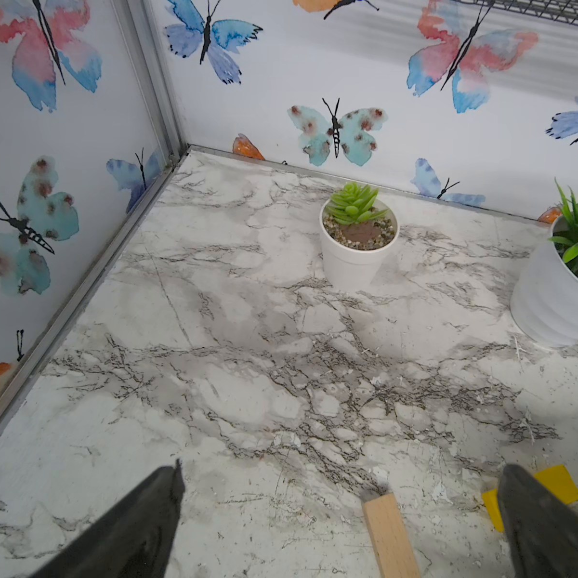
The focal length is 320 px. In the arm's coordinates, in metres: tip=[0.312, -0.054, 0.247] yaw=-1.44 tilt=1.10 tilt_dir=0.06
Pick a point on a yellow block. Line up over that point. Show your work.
Yellow block: at (555, 476)
Where the gripper would land: (294, 522)
Gap right in the image ≈ 0.250 m
Gap up in the image ≈ 0.036 m
Image right, in the arm's axes = (cos(yaw), sin(yaw)) = (cos(-1.44), sin(-1.44)) = (0.130, -0.991)
Image up, in the arm's axes = (-sin(yaw), cos(yaw)) = (0.991, 0.130)
Move = gap right × image right + gap up × image up = 0.250 × (0.130, -0.991) + 0.036 × (0.991, 0.130) = (0.068, -0.243) m
Target = tip + move = (0.312, -0.054) + (0.068, -0.243) = (0.380, -0.297) m
Length of the move = √(0.068² + (-0.243)²) = 0.252 m
Lined up to begin with (within 0.02 m)? 0.252 ≥ 0.02, so no
